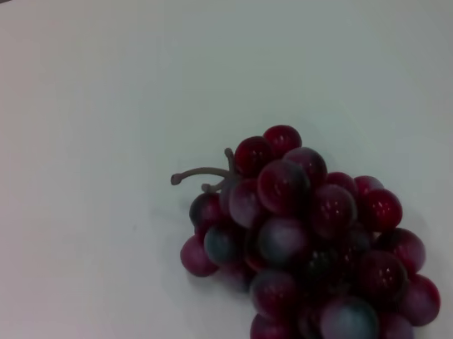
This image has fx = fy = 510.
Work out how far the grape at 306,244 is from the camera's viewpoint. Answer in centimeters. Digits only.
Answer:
18.9
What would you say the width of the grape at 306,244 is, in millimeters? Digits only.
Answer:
19
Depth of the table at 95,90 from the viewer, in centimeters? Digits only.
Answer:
30.0
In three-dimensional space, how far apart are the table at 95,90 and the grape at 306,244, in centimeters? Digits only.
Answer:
16.9
